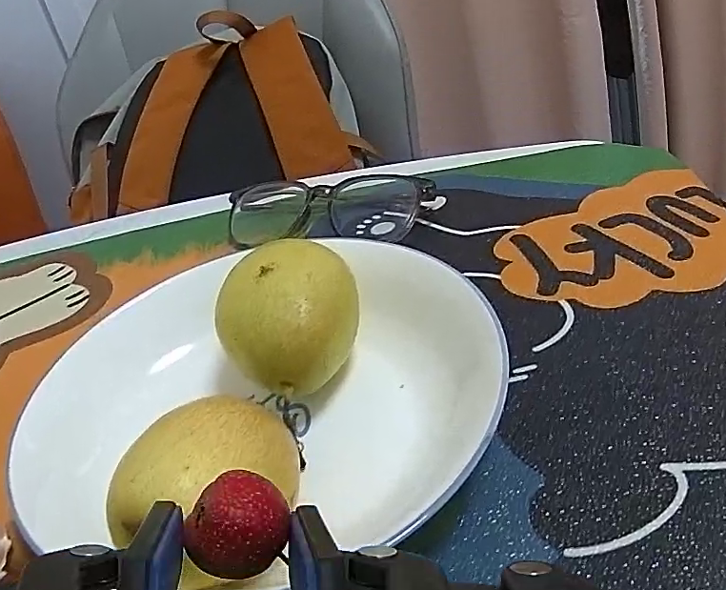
1. Is it the case that the point at <459, 544> lies farther from the camera than the point at <300, 309>?
No.
2. Where along the depth axis is the point at <619, 345>, counting from the camera?
12.1 inches.
3. the depth at the point at <385, 110>?
29.3 inches.
4. Tell me the distance between the camera and the point at <375, 49>.
29.0 inches.
5. I want to know how far the point at <48, 63> is from the camera.
40.9 inches.
6. Would you say the point at <19, 159> sits under 70 inches away from the camera?
Yes.
7. I'd like to know the distance between the point at <459, 544> and the point at <375, 49>.
24.0 inches.
